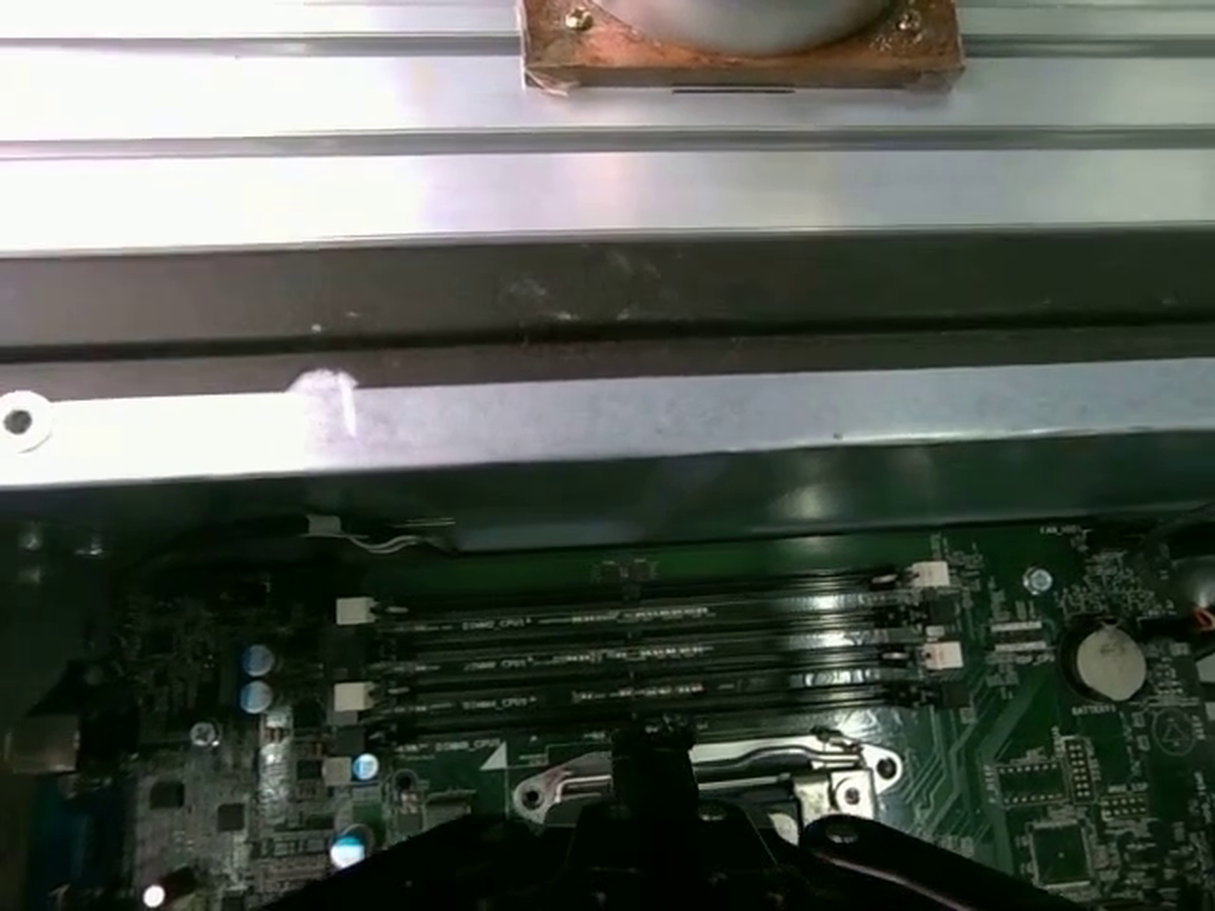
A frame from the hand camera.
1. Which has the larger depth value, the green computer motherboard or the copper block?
The copper block.
